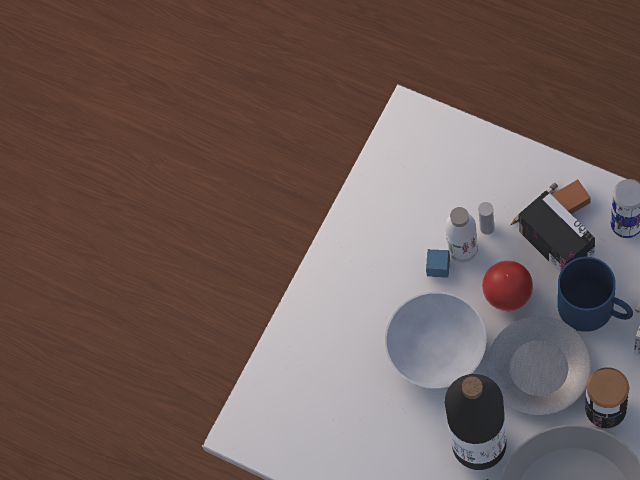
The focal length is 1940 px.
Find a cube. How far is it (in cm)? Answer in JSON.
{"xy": [437, 263], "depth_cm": 321.4}
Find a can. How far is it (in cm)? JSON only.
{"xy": [606, 397], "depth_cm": 301.0}
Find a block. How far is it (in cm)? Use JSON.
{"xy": [573, 197], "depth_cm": 324.2}
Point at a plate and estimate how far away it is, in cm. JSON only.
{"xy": [539, 365], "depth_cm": 316.4}
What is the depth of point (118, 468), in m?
4.009
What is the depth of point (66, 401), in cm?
407.5
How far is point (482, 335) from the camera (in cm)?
315.3
